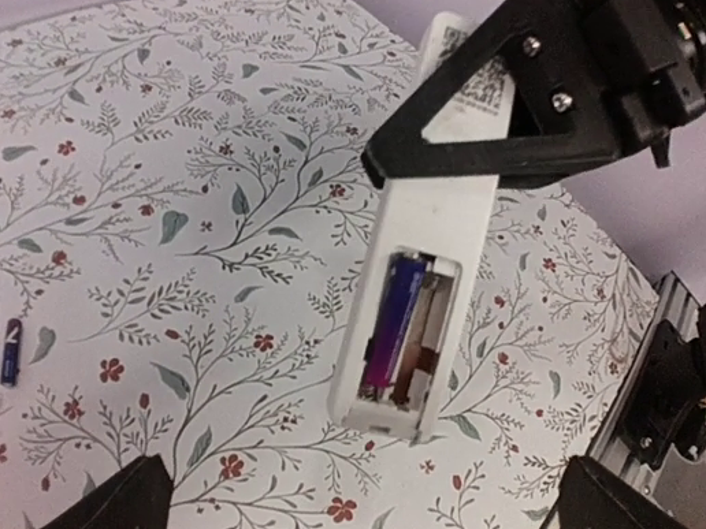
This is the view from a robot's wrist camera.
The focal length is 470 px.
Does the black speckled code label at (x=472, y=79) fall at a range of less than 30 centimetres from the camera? yep
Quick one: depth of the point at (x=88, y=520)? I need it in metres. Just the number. 0.065
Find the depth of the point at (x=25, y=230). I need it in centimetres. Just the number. 28.7
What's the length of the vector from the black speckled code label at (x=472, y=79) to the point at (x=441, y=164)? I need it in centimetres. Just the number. 3.5
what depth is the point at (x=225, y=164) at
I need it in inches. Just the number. 15.1
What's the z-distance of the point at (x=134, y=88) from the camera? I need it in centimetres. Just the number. 39.8
